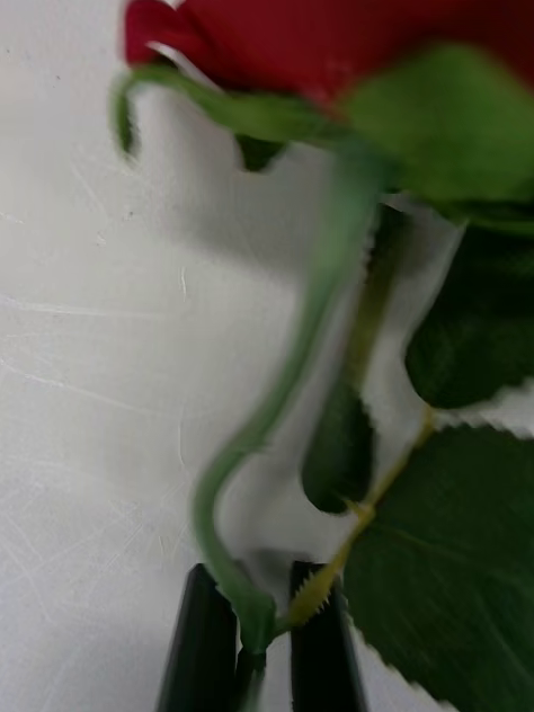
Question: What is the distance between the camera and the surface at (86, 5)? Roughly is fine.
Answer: That's 3 inches.

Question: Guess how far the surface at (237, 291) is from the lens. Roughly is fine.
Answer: The surface at (237, 291) sits about 4 inches away.

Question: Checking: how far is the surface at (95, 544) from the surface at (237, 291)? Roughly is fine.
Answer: I'd say 3 inches.

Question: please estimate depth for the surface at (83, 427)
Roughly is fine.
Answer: Estimated at 4 inches.

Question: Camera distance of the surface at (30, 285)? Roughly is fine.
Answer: 4 inches from the camera.

